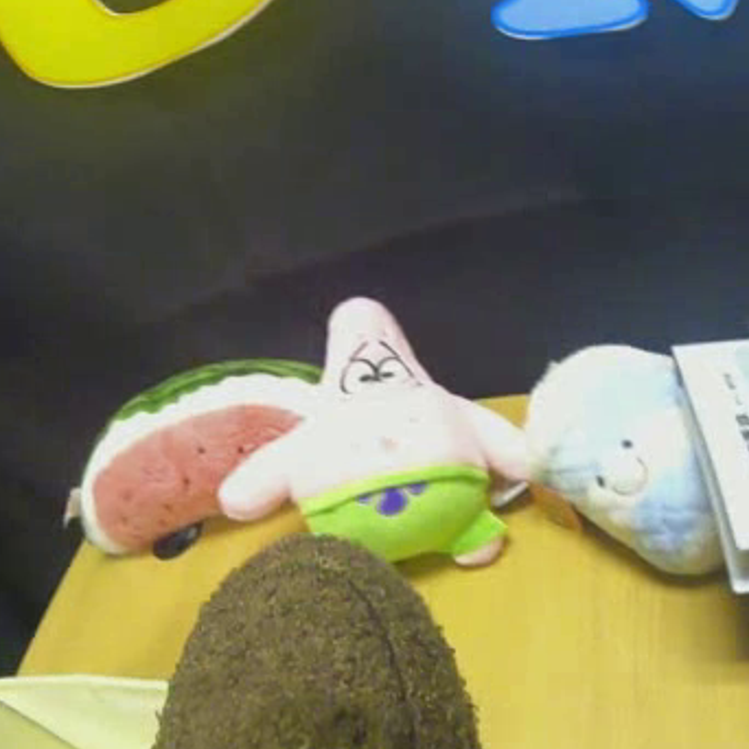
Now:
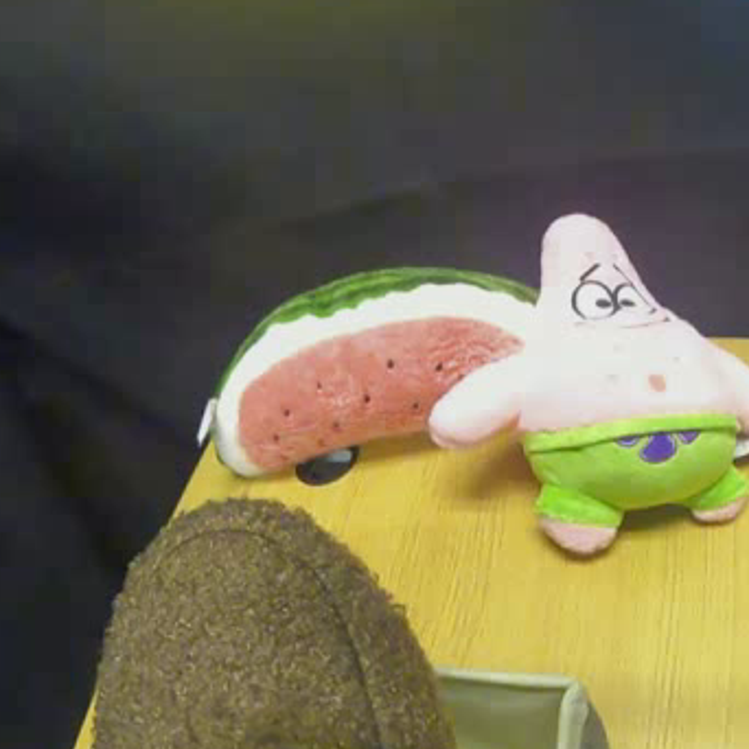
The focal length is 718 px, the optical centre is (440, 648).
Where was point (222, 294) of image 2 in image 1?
[86, 395]
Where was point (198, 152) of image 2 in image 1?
[60, 266]
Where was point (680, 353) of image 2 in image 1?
[421, 414]
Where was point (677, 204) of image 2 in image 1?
[462, 273]
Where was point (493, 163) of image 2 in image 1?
[294, 256]
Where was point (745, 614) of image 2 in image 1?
[493, 646]
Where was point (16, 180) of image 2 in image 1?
out of view
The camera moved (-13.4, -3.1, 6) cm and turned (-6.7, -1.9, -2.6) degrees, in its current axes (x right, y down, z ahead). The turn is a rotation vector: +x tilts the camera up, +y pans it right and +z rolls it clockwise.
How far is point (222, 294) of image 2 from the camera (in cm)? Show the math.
In image 1: (86, 395)
Lens distortion: too large to triangulate
Estimated depth ≈ 60.9 cm
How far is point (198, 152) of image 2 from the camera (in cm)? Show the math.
In image 1: (60, 266)
Lens distortion: too large to triangulate
Estimated depth ≈ 43.7 cm
